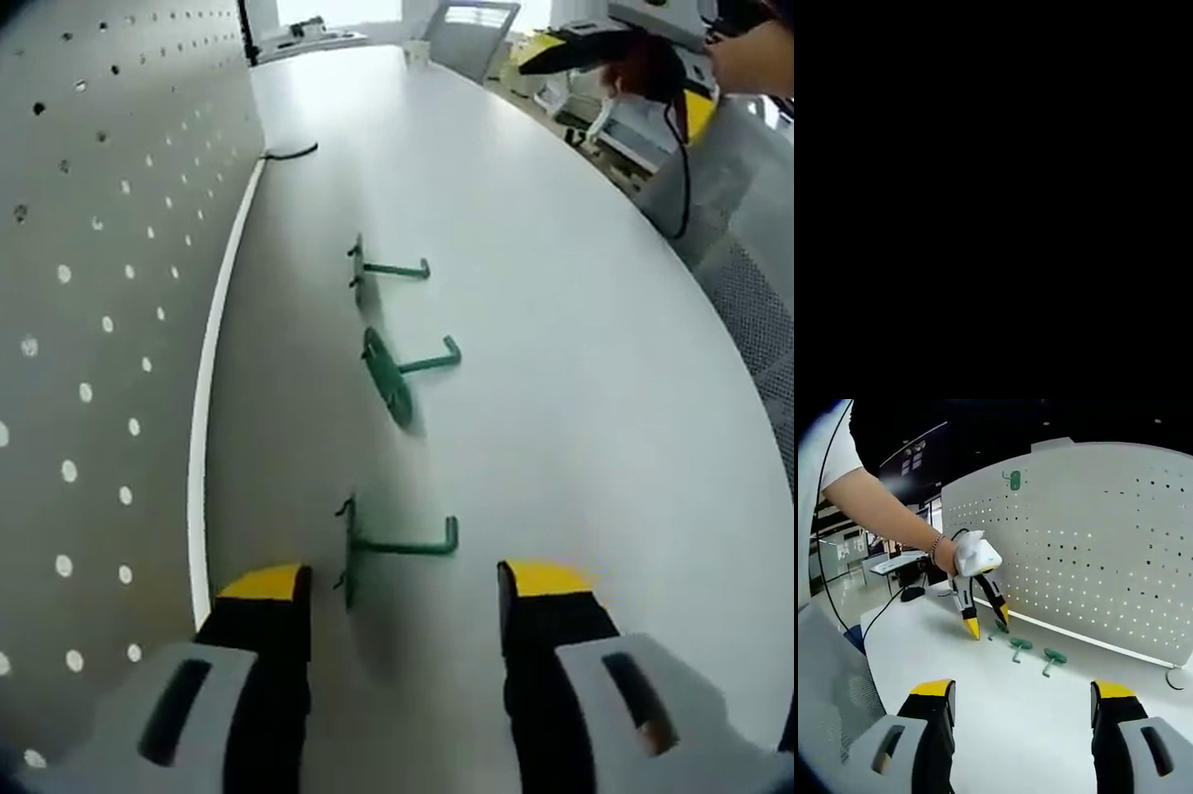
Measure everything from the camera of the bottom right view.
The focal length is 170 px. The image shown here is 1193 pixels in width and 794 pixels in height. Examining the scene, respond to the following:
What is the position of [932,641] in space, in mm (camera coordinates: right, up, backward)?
(-140, -96, -356)

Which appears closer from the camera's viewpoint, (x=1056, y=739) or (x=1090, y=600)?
(x=1056, y=739)

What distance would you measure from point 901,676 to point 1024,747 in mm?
233

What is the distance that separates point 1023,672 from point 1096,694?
0.19m

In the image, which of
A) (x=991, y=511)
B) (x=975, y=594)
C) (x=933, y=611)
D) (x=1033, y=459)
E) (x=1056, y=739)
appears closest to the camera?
(x=1056, y=739)

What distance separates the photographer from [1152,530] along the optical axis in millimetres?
163

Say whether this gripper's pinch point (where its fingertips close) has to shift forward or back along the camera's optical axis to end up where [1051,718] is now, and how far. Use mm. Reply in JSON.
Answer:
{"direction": "forward", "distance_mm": 50}

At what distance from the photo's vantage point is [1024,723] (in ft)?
0.57

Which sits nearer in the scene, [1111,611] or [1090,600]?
[1111,611]

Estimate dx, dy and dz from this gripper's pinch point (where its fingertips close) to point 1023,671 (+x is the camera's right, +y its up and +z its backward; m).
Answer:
(0.013, -0.062, -0.139)

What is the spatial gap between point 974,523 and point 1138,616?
16.79 inches

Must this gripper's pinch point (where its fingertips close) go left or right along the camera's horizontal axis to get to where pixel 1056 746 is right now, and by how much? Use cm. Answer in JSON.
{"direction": "right", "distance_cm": 3.2}

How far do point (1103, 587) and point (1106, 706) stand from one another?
238 millimetres

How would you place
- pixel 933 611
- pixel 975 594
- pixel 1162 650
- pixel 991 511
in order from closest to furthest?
pixel 1162 650 → pixel 991 511 → pixel 933 611 → pixel 975 594

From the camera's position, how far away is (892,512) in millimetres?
253

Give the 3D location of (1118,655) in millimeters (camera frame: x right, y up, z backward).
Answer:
(226, -111, -252)

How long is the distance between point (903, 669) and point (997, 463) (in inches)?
18.51

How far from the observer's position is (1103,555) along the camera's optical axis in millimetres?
238

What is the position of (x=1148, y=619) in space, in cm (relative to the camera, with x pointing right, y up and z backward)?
(25.2, -3.8, -20.4)

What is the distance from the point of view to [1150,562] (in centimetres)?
18.2

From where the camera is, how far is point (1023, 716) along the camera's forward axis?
0.602 ft

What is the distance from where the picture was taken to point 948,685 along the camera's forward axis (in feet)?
0.32

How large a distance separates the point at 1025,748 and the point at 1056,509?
36.3cm

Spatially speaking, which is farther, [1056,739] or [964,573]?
[964,573]

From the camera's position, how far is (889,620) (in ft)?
1.49

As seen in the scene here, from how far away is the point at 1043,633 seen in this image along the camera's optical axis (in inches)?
13.81

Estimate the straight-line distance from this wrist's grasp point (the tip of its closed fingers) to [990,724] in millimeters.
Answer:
123
